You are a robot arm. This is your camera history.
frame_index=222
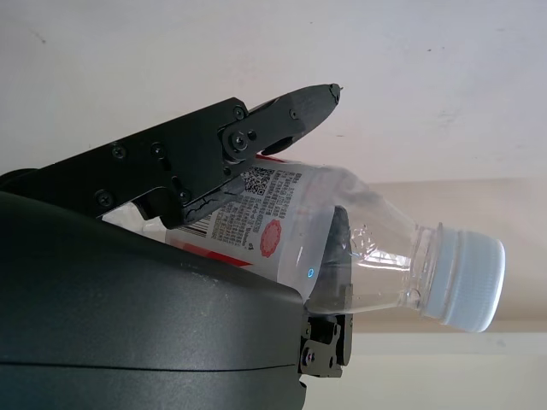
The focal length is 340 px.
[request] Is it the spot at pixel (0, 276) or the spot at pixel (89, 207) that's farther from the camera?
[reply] spot at pixel (89, 207)
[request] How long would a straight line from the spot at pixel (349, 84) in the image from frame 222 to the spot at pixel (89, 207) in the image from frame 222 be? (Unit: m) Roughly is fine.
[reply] 0.27
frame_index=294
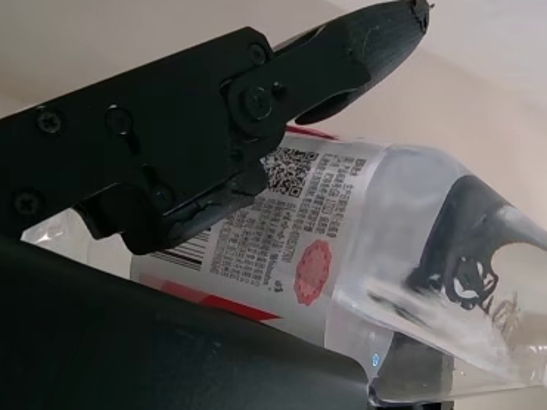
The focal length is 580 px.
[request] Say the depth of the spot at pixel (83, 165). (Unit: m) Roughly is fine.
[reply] 0.08
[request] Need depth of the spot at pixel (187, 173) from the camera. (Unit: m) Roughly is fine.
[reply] 0.09
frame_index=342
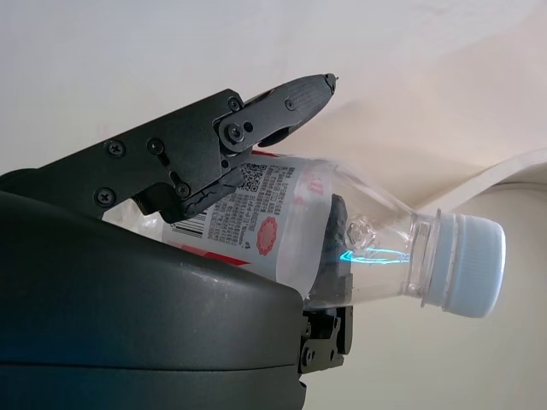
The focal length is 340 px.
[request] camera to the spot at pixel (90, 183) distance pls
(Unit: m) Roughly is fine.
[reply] 0.07
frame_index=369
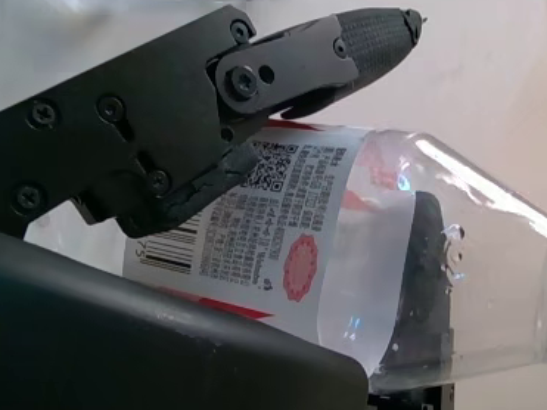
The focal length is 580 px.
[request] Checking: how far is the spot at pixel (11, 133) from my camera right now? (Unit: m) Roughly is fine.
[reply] 0.08
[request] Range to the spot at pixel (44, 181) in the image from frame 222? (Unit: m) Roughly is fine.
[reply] 0.07
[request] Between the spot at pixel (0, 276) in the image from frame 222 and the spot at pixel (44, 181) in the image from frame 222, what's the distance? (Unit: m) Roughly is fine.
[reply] 0.03
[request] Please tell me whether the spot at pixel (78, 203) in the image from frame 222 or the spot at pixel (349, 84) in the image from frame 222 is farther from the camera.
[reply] spot at pixel (349, 84) in the image from frame 222
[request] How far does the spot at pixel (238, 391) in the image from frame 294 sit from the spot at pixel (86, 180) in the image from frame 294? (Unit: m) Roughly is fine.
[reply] 0.04
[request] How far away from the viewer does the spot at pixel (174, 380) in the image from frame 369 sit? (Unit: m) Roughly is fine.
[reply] 0.06
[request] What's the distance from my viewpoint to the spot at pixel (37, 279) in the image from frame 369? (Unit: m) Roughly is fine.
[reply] 0.06
